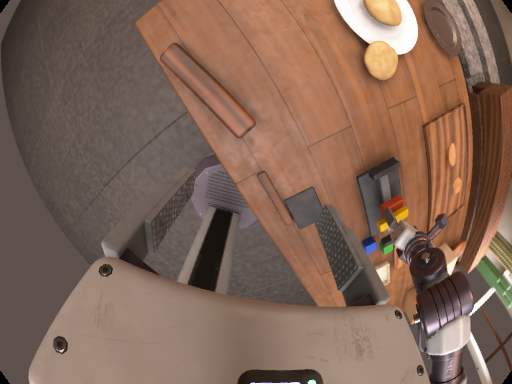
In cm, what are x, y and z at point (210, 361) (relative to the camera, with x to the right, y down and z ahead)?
(-0.9, 3.4, 2.6)

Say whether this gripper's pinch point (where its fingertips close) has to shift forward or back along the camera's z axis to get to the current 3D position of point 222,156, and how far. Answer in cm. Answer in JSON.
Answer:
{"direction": "forward", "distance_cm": 31.5}

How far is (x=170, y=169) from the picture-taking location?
51.39 inches

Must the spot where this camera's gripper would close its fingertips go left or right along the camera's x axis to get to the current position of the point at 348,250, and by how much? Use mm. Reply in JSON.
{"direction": "right", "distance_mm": 52}

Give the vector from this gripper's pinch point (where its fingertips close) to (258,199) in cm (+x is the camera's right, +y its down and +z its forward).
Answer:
(0.4, 1.5, 36.6)

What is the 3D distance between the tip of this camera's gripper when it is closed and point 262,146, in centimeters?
32.4

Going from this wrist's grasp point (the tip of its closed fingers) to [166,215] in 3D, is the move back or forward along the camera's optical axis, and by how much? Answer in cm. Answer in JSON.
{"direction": "back", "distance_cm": 5.2}

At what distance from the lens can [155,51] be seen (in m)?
0.335

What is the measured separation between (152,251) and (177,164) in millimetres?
1334

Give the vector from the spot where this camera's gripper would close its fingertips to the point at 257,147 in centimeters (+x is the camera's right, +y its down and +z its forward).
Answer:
(0.1, -11.4, 30.3)

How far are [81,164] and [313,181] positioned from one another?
6.774 feet

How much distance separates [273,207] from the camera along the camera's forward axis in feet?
1.713

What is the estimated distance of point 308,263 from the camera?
62.2 cm

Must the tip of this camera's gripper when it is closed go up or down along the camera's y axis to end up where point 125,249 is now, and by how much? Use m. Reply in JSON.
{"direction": "down", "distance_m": 0.017}

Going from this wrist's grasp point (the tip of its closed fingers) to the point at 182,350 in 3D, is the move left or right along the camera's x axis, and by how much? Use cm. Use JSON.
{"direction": "left", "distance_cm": 1.8}

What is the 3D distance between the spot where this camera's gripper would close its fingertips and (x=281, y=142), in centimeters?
32.7

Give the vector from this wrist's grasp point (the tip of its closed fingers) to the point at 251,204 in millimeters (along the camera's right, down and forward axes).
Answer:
(-15, 29, 374)

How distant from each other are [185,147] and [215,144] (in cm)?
89.9

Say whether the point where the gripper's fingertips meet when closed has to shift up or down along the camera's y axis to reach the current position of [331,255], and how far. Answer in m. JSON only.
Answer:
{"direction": "down", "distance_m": 0.037}

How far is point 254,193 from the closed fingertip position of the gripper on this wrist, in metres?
0.358
